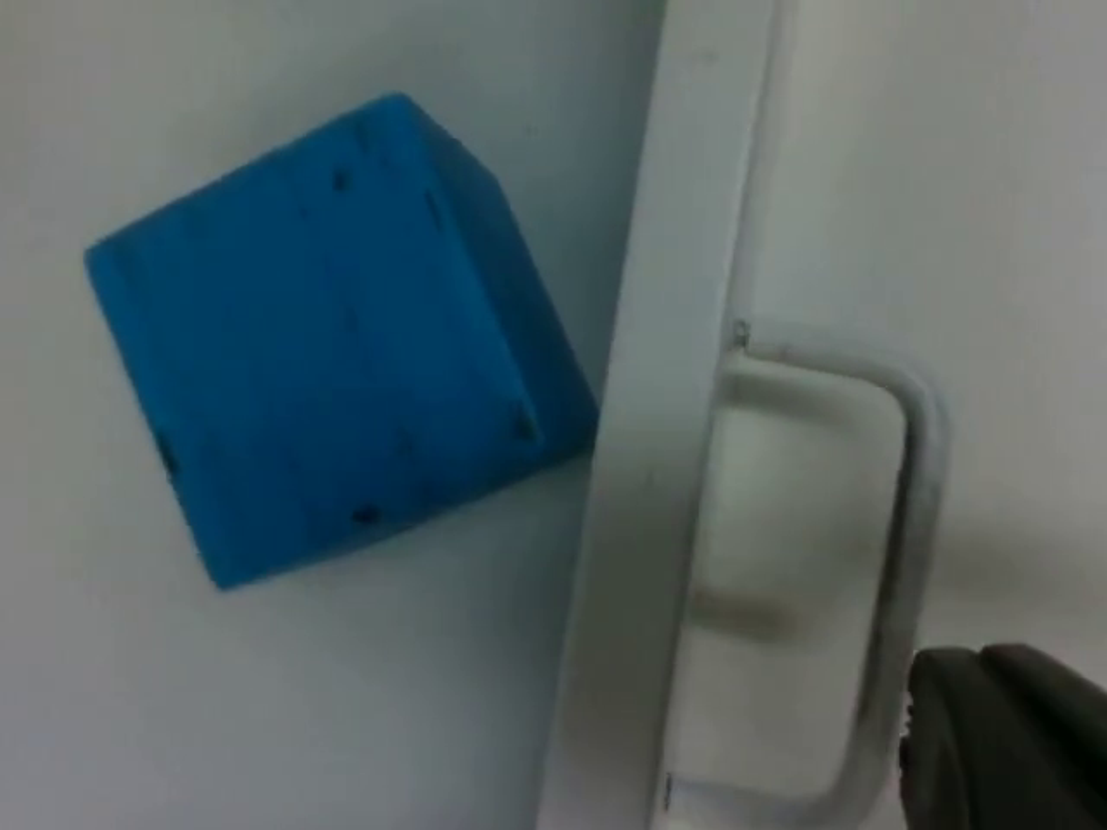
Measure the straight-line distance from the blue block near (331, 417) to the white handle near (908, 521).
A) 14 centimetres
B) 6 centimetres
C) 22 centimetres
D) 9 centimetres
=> D
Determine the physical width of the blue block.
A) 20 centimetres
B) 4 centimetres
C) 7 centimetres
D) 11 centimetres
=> C
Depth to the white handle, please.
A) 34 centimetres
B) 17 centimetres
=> B
